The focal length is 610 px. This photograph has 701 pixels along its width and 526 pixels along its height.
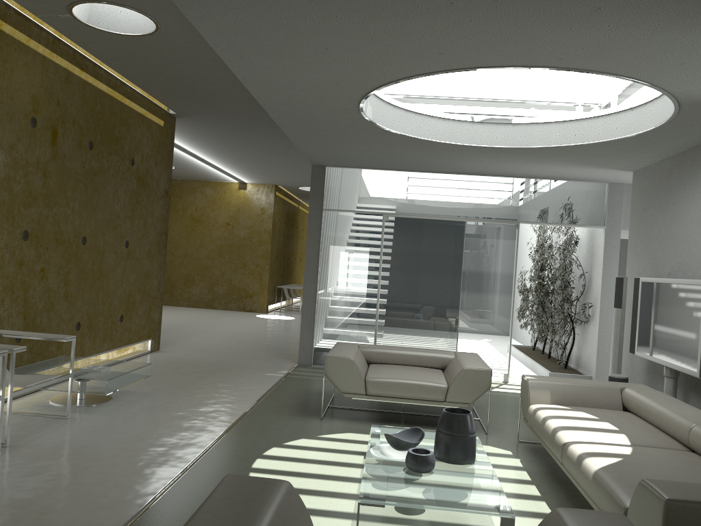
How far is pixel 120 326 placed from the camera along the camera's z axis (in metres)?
7.33

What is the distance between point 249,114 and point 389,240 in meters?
2.50

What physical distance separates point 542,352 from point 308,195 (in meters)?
9.23

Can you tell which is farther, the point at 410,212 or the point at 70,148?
the point at 410,212

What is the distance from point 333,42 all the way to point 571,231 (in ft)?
20.1

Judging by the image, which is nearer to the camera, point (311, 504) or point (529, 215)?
point (311, 504)

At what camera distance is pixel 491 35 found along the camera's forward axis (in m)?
3.33

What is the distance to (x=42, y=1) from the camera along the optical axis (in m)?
4.81

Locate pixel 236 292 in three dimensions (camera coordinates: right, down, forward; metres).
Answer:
(-2.92, 0.76, 15.55)

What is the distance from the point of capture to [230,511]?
194cm

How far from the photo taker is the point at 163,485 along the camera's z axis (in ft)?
11.9

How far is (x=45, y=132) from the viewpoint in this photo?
5543 millimetres

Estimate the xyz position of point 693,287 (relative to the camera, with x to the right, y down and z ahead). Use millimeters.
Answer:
(2804, 204, 4958)

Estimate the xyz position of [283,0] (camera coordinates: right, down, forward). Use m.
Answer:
(-0.34, -1.32, 3.06)

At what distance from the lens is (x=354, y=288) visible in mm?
8148

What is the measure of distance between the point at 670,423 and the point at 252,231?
12606mm

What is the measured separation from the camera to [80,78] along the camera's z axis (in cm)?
606

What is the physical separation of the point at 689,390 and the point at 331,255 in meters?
4.46

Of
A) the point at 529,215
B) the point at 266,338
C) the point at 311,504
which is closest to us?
the point at 311,504

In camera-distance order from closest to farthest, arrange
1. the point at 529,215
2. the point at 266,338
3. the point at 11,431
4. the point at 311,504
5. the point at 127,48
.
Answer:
the point at 311,504, the point at 11,431, the point at 127,48, the point at 529,215, the point at 266,338

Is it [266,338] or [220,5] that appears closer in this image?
[220,5]

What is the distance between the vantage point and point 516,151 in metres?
6.35

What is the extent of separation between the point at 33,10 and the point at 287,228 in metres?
12.7
